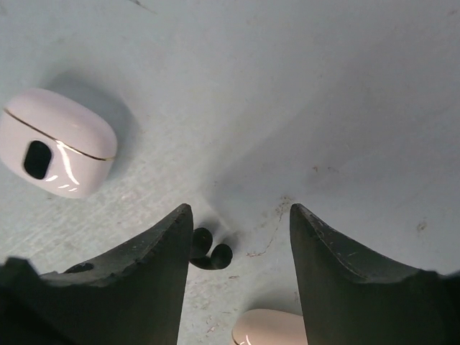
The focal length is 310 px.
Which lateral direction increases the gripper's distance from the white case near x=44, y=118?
right
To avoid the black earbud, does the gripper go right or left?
right
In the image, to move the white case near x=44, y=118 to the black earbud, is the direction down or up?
down
